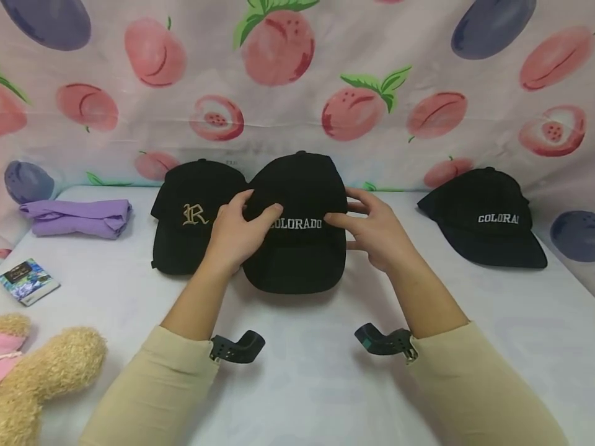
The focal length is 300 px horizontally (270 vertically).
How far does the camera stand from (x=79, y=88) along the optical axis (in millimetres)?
444

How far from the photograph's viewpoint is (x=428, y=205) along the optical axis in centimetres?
66.1

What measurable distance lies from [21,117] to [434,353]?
0.73 metres

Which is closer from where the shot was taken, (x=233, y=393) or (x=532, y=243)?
(x=233, y=393)

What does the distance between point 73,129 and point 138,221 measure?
0.718 ft

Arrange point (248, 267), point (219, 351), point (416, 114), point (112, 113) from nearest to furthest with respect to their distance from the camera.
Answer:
point (219, 351) < point (248, 267) < point (112, 113) < point (416, 114)

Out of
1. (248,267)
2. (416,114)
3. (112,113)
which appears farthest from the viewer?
(416,114)

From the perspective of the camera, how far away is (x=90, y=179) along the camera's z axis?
0.61m

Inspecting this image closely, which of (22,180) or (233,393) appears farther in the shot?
(22,180)

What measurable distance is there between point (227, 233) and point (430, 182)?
53.2cm

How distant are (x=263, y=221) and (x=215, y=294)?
4.55 inches

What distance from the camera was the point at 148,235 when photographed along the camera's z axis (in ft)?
1.79

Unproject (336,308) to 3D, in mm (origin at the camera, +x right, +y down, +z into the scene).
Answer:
(58, 145, 461)

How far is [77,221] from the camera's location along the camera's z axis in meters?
0.50

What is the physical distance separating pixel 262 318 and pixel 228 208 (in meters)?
0.19

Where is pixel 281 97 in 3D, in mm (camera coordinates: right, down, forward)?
(-28, -232, 496)

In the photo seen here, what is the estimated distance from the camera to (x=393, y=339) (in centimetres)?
35.3

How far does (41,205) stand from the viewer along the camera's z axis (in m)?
0.49

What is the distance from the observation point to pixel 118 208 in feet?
1.70

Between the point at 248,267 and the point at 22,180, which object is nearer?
the point at 248,267

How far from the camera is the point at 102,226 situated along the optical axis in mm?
504

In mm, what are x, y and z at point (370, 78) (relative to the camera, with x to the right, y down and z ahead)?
(111, -250, 482)

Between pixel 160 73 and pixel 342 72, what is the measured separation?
0.914 ft
